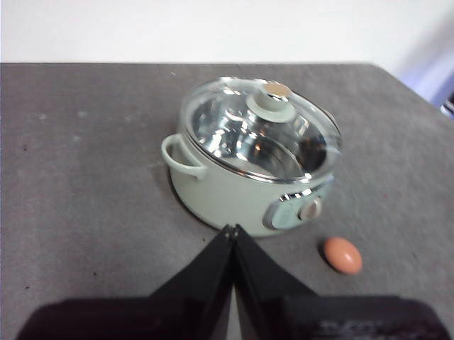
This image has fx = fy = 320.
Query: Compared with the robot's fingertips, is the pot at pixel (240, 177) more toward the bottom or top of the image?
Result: top
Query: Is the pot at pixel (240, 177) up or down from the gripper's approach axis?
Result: down
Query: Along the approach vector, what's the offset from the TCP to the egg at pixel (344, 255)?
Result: about 10.9 inches
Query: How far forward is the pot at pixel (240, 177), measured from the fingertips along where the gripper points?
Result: about 9.4 inches
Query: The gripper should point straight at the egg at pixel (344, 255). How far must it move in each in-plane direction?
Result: 6.3 inches to the right; 8.1 inches down
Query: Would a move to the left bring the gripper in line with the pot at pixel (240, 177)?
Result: no
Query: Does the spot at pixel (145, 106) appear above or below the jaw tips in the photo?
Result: above
